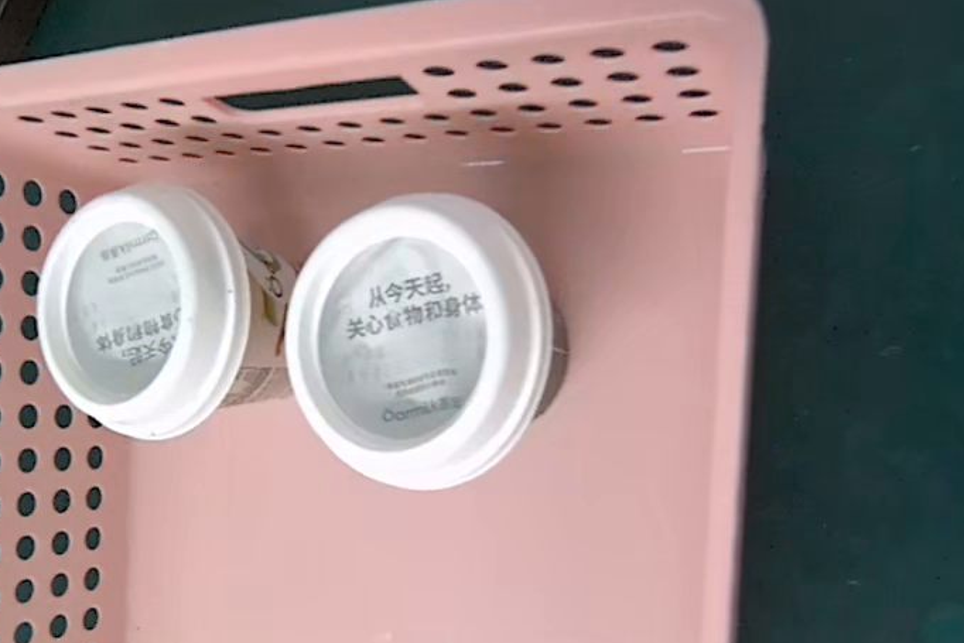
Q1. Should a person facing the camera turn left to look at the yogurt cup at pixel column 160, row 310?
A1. No.

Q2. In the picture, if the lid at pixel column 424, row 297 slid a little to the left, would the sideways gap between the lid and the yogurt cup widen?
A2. No.

